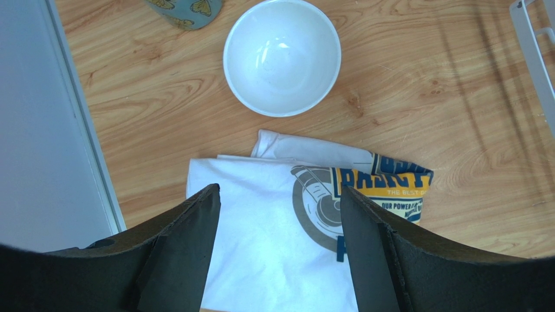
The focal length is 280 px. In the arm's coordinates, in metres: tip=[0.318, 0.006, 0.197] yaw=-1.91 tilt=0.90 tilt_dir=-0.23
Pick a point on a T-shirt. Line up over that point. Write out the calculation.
T-shirt: pixel (261, 234)
Going straight down, the gripper lands at: (301, 178)
Error right in the picture ~ -0.044 m
Error up in the picture ~ -0.062 m
Picture right, in the arm's axes = (cos(yaw), sin(yaw)) = (cos(-1.91), sin(-1.91)) = (-0.333, -0.943)
Picture up, in the arm's axes = (-sin(yaw), cos(yaw)) = (0.943, -0.333)
Move = error right * picture right + error up * picture up = -0.044 * (-0.333, -0.943) + (-0.062) * (0.943, -0.333) = (-0.044, 0.062) m
New position = tip + move = (0.318, 0.006) + (-0.044, 0.062) = (0.274, 0.068) m
Length of the move = sqrt((-0.044)**2 + 0.062**2) = 0.076 m
Lined up before the move (within 0.02 m)? 0.076 >= 0.02, so no
